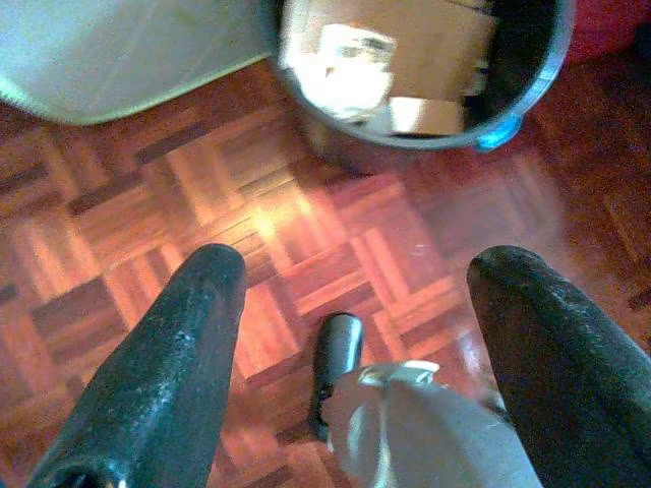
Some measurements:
which of the spot at pixel 129,344 and the bin at 417,62 does the camera see from farther away
The bin at 417,62.
If I'm looking through this camera, how far away is the spot at pixel 488,297? A rough figure will do. Don't use digits.
Nine centimetres.
What's the front-to-back distance from the spot at pixel 515,297 to the spot at pixel 354,449, relative to the camera? A rough figure will do. Don't use digits.
Twenty-one centimetres.
Straight-line distance, the spot at pixel 239,222 to the bin at 417,62? A rough figure will do. Don't use digits.
Thirty-four centimetres.
How far back from the lens is the spot at pixel 239,222? A rough figure will do. Don't use digits.
Sixty-five centimetres.
Compute the depth of the spot at pixel 255,378 in camera coordinates. A rough figure will do. Don't use digits.
Sixty-four centimetres.
Give the depth of the spot at pixel 610,301 relative to the camera. A rough figure will do. Don't use digits.
Sixty-nine centimetres.
